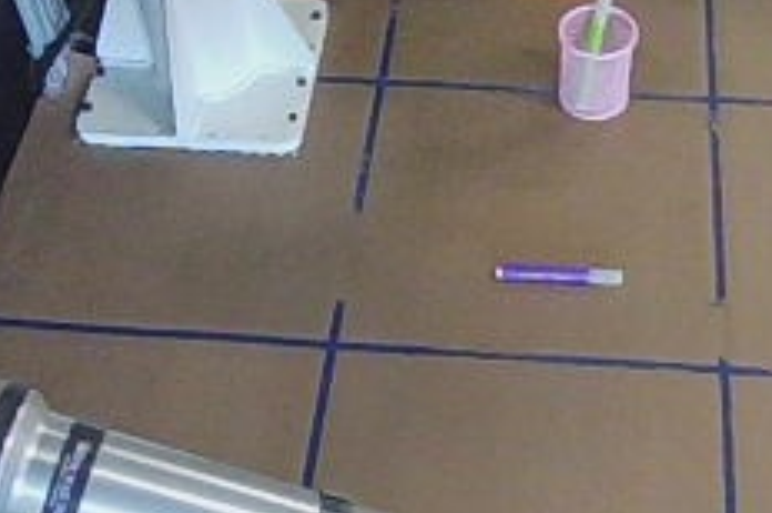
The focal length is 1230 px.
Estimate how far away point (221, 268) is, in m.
1.31
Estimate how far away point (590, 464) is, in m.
1.18
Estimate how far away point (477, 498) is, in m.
1.15
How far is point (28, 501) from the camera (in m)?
0.74
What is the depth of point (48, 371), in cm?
123.2
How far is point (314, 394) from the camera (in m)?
1.22
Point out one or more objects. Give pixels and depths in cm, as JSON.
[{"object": "pink mesh pen holder", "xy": [593, 64], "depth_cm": 140.8}]
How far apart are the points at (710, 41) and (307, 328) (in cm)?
64.6
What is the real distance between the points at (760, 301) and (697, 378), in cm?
12.4
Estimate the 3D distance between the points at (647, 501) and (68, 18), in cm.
86.6
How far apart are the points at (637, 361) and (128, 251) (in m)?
0.56
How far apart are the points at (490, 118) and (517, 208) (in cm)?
14.9
